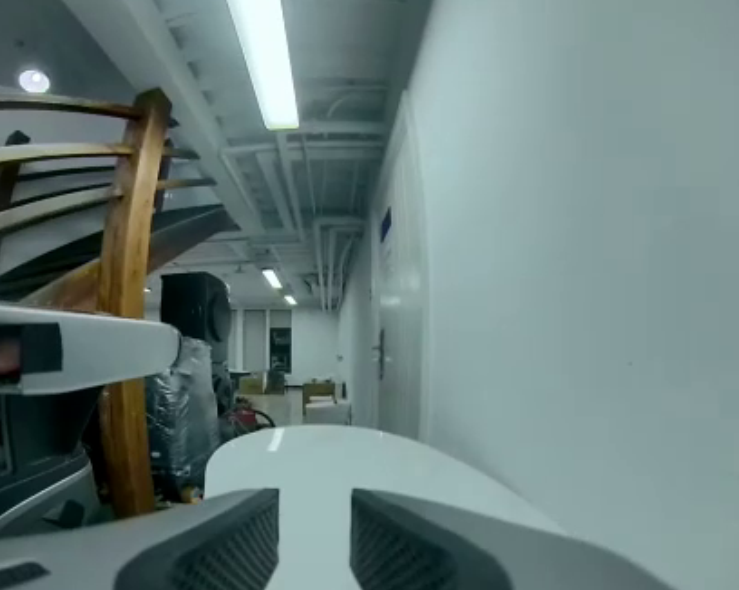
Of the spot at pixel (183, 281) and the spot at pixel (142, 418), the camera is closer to the spot at pixel (142, 418).
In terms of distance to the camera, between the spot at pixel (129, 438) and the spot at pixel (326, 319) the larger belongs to the spot at pixel (326, 319).
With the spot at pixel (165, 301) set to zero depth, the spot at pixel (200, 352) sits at -18.7 cm.
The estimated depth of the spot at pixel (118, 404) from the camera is 50.9 cm.
